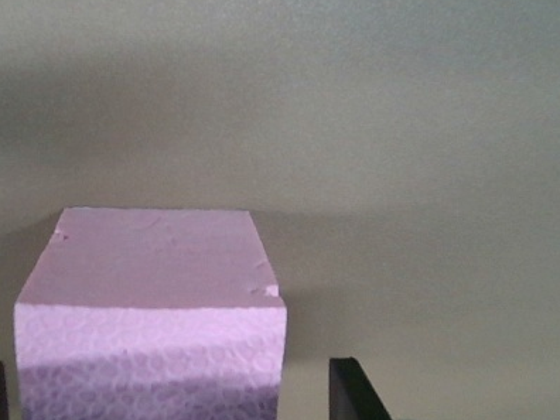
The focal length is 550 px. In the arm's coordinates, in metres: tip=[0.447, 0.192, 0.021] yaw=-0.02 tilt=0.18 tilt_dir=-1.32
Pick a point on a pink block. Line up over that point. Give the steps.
Pink block: at (150, 317)
Spot straight below the gripper: (169, 366)
Gap right in the image ≈ -0.003 m
Gap up in the image ≈ 0.039 m
Image right, in the arm's axes = (cos(yaw), sin(yaw)) = (cos(-0.02), sin(-0.02)) = (1.000, -0.020)
Image up, in the arm's axes = (-sin(yaw), cos(yaw)) = (0.020, 1.000)
Move = gap right × image right + gap up × image up = -0.003 × (1.000, -0.020) + 0.039 × (0.020, 1.000) = (-0.002, 0.039) m
New position = tip + move = (0.447, 0.192) + (-0.002, 0.039) = (0.445, 0.231) m
Length of the move = √((-0.002)² + 0.039²) = 0.039 m
Lined up before the move (within 0.02 m)? 0.039 ≥ 0.02, so no
